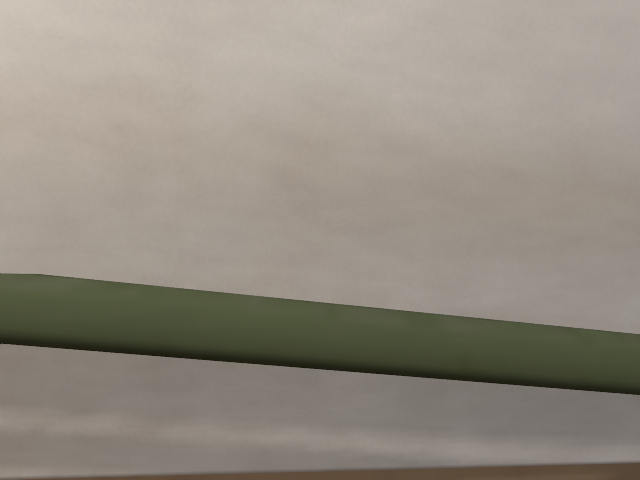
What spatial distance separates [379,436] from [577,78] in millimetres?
824

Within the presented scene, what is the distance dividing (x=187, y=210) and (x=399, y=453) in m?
0.735

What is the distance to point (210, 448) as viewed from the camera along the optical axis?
60.1cm

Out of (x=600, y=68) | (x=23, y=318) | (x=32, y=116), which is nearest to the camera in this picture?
(x=23, y=318)

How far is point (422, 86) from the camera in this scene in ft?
1.471

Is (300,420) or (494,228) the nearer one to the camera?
(494,228)

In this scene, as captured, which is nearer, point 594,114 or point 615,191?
point 594,114

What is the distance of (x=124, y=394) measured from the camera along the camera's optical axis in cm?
54.8

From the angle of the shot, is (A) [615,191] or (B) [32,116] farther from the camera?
(A) [615,191]

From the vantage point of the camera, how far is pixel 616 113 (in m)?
0.487

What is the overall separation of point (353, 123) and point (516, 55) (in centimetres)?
29.4

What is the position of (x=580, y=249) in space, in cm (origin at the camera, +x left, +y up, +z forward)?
(-53.6, -2.0, 55.1)

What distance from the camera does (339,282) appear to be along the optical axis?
525mm

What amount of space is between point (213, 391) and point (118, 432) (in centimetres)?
22.4

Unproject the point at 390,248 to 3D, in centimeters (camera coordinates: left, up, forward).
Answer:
(-13.6, -1.6, 51.6)

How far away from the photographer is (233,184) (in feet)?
1.519

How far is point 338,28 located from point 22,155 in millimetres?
539

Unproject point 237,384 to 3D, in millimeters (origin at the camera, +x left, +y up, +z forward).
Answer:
(174, -305, 565)

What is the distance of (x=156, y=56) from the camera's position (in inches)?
16.03

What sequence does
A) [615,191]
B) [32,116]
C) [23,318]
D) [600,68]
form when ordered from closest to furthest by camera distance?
[23,318], [32,116], [600,68], [615,191]

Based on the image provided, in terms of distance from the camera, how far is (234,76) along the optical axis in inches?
16.62

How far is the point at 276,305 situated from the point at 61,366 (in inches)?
23.24

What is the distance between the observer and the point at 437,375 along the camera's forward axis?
22.3 cm
